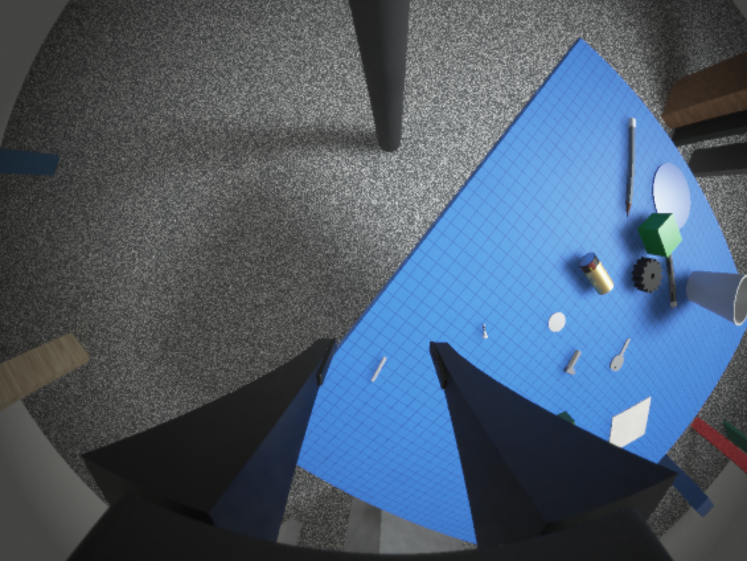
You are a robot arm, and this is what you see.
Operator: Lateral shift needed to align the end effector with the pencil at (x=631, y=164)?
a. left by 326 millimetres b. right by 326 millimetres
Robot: b.
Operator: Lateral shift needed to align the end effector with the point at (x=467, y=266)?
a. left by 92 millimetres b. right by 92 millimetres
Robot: b.
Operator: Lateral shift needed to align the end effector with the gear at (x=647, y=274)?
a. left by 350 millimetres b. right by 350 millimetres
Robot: b.
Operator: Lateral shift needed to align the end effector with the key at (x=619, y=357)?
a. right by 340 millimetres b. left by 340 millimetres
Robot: a.
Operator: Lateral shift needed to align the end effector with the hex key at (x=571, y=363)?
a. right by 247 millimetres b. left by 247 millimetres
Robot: a.
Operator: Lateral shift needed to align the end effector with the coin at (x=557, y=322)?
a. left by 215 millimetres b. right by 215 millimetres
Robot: b.
